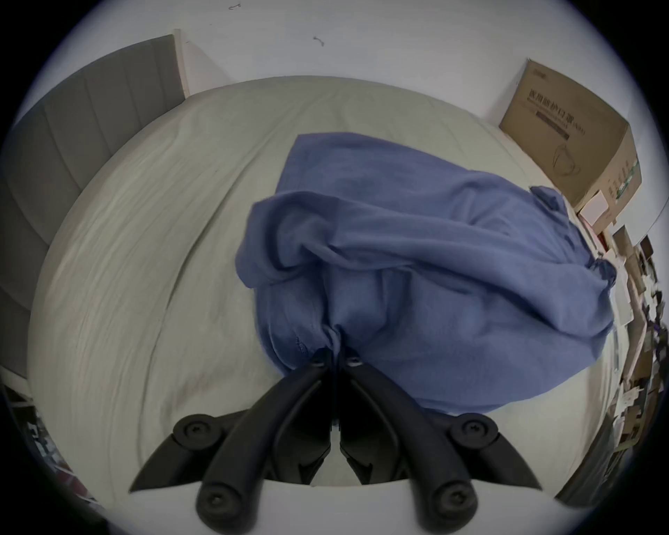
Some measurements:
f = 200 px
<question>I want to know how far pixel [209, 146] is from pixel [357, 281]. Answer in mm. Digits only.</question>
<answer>254</answer>
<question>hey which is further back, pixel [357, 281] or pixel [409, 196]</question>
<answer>pixel [409, 196]</answer>
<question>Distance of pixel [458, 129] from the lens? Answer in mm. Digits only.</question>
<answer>321</answer>
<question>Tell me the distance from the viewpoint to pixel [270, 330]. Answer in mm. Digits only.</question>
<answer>103</answer>
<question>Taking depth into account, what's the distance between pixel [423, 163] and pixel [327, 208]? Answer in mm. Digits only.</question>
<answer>144</answer>
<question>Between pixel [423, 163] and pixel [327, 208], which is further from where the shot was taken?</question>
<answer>pixel [423, 163]</answer>
